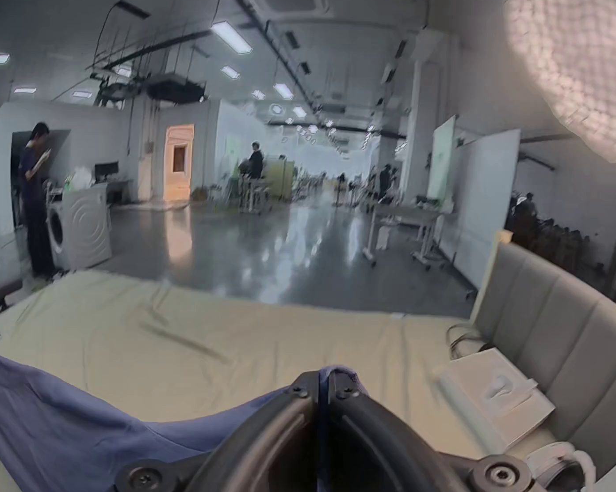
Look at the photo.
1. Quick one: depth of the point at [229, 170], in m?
7.063 meters.
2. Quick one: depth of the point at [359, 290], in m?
2.235 meters.
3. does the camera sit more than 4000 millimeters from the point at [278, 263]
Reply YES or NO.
NO.
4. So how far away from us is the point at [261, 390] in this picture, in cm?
52.2 centimeters.
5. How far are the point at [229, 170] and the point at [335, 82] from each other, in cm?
405.4 centimeters.
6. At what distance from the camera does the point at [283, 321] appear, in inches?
32.1 inches.
